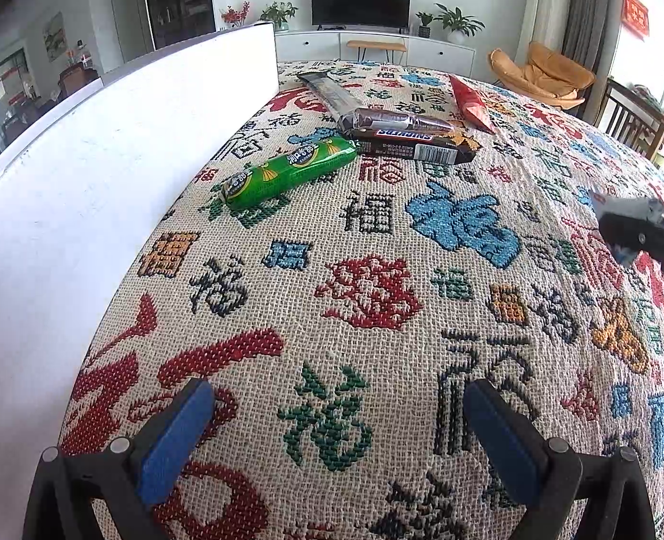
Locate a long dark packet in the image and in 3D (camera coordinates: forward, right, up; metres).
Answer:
[329, 92], at (0.282, -0.004, 0.197)

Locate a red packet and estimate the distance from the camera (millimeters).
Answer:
[472, 104], 254 millimeters

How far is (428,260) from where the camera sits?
0.146 metres

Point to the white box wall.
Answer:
(94, 169)

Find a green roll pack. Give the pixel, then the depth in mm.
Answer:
(287, 170), 169 mm

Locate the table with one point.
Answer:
(381,303)

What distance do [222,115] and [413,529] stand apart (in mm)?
297

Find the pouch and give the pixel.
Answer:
[625, 204]

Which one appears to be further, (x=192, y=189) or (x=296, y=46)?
(x=296, y=46)

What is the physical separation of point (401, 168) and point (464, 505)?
205 mm

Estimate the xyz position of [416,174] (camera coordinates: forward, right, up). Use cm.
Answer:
(19.8, 6.0, 6.9)

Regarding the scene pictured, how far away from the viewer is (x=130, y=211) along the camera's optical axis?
0.463ft

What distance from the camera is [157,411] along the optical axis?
0.323 ft

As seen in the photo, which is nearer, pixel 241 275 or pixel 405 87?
pixel 241 275

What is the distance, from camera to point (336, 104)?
0.260 metres

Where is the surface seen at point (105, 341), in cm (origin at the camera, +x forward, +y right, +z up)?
(11.8, -12.0, -3.4)

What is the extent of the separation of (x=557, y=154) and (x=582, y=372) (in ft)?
0.909

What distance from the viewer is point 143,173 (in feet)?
0.478

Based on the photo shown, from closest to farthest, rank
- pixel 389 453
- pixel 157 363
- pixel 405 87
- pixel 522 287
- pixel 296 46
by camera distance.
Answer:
pixel 389 453
pixel 157 363
pixel 522 287
pixel 405 87
pixel 296 46

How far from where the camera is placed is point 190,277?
14.3cm

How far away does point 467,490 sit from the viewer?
0.078 metres

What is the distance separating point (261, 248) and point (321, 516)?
0.128 metres

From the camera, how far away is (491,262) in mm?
145
